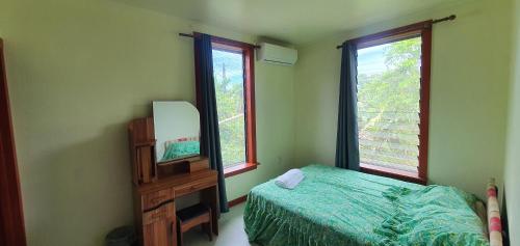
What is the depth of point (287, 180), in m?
2.49
